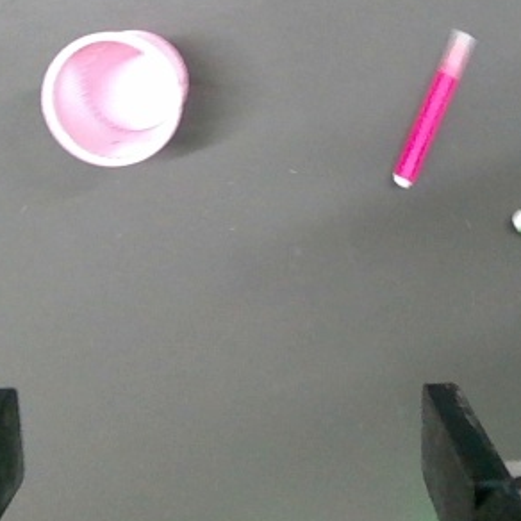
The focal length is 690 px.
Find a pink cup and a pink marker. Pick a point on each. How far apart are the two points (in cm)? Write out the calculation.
Pink cup: at (113, 91), depth ≈ 55.2 cm
Pink marker: at (446, 77), depth ≈ 56.1 cm
Gap in the image plane ≈ 26.9 cm
Depth gap = 56.1 - 55.2 = 0.9 cm
Total distance = √(gap in the image plane² + depth gap²) = √(26.9² + 0.9²) = 26.9 cm
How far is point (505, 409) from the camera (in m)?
0.640
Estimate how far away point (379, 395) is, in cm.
63.2
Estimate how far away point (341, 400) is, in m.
0.632
